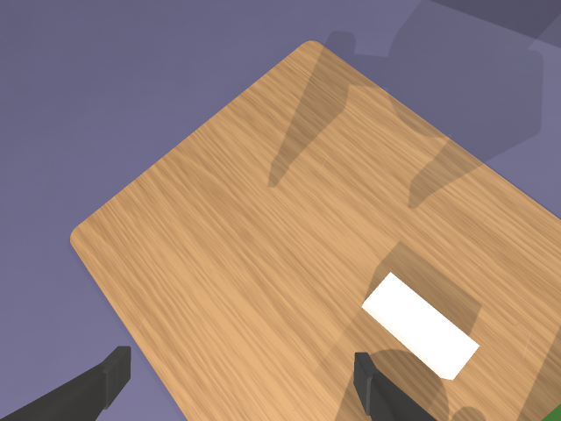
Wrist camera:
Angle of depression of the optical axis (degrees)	68
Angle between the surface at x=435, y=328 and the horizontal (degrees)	0
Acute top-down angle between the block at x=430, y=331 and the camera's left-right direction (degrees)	44
